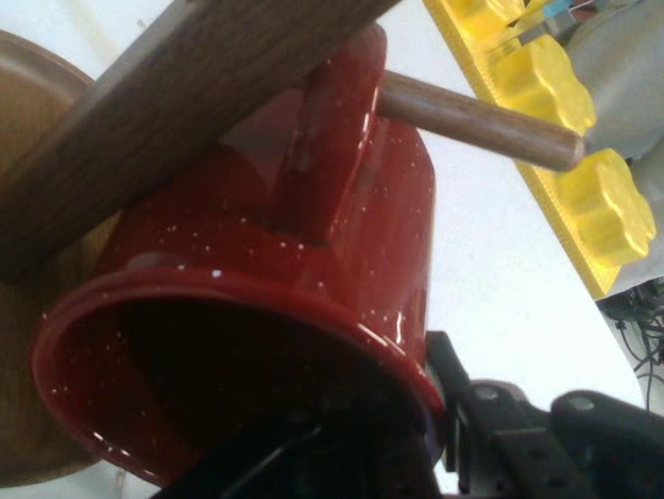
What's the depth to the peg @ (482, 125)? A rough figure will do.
Around 16 cm

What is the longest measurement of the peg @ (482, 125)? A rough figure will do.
Around 5 cm

